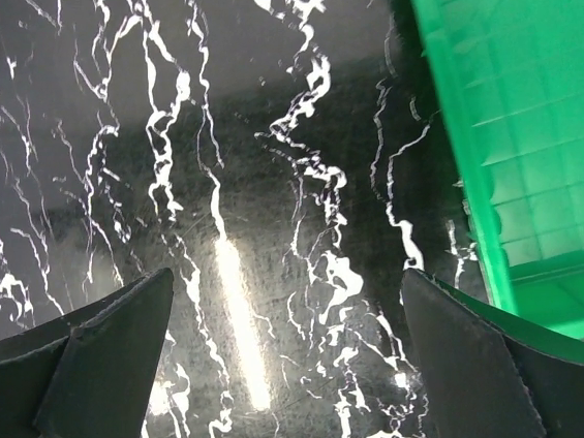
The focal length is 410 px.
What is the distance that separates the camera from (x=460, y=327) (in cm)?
10.0

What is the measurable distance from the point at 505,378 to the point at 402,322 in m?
0.238

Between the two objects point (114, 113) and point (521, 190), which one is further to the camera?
point (114, 113)

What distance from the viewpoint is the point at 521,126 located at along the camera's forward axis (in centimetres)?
27.1

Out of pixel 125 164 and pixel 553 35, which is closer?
pixel 553 35

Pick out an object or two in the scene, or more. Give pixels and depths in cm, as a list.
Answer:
- green tray (514, 129): 27.2 cm

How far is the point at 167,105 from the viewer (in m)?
0.321

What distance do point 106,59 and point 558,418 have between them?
0.363 m

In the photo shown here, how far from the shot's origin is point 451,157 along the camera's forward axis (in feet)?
0.932

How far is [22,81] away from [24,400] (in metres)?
0.366

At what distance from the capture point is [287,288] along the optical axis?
323 mm

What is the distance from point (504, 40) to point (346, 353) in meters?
0.251

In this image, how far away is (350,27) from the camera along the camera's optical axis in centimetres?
28.5

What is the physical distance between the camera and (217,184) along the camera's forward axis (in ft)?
1.057

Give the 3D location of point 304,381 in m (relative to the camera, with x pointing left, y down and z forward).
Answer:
(-0.010, 0.135, 0.332)

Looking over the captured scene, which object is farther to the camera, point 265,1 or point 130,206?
point 130,206

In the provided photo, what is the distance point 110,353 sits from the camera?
0.323 feet

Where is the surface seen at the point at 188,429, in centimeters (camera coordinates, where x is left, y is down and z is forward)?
(9.4, 19.2, 36.2)
